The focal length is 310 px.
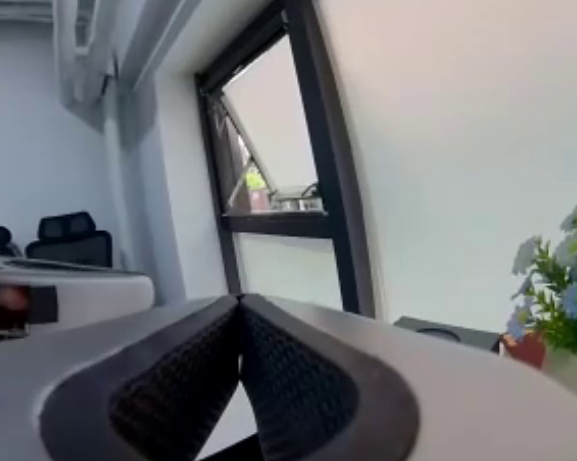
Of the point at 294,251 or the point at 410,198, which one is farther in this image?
the point at 294,251

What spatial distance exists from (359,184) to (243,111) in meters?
0.929

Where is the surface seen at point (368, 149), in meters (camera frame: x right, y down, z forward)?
(0.253, -0.242, 0.939)

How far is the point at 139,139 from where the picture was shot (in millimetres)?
1904

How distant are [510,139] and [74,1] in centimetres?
159.5

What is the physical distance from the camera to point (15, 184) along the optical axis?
5.805 feet

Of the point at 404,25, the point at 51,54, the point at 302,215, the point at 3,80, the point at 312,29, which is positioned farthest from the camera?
the point at 51,54

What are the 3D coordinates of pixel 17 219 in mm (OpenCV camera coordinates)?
(-1982, 33, 1801)

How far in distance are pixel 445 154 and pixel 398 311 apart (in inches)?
19.99

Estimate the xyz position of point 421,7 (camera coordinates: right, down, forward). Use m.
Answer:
(0.379, -0.564, 0.661)

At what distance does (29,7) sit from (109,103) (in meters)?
1.057

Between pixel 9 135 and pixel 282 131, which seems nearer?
pixel 282 131

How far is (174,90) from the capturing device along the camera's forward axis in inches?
59.07

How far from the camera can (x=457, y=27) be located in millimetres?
617

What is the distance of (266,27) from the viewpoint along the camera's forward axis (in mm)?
1047

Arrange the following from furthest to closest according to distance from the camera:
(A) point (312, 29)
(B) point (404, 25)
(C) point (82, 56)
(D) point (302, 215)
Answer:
(C) point (82, 56) > (D) point (302, 215) > (A) point (312, 29) > (B) point (404, 25)

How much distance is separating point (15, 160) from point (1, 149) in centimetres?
14.2

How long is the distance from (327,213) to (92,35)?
56.47 inches

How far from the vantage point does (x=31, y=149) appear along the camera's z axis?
1814 millimetres

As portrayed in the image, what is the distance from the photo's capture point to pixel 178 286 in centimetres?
169.3

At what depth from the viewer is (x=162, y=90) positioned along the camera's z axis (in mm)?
1460

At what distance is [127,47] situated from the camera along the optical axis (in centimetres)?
142.0

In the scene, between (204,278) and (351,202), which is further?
(204,278)
